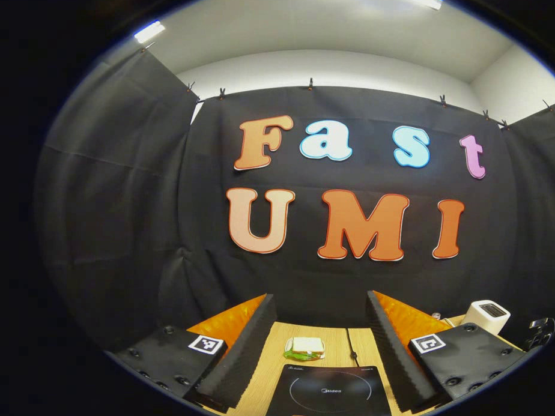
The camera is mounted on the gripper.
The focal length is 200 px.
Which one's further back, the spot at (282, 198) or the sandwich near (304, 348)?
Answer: The spot at (282, 198)
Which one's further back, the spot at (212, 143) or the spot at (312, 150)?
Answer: The spot at (212, 143)
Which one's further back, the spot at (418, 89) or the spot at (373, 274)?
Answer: The spot at (418, 89)
